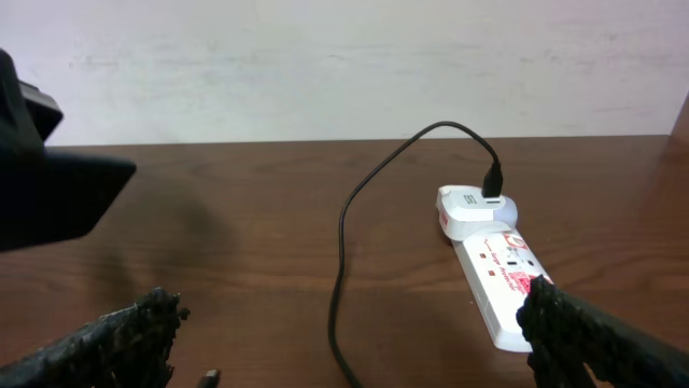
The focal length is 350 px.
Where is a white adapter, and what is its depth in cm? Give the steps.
Pixel: (501, 265)
Edge pixels: (466, 277), (530, 249)
Span in the image = √((530 − 466)² + (277 − 249)²) = 70 px
Physical span ≈ 6.4 cm
Distance from the camera = focal length × physical span ÷ span in the image = 350 × 6.4 ÷ 70 = 32.0 cm
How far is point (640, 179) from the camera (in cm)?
46.1
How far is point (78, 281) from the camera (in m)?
0.347
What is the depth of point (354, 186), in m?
0.480
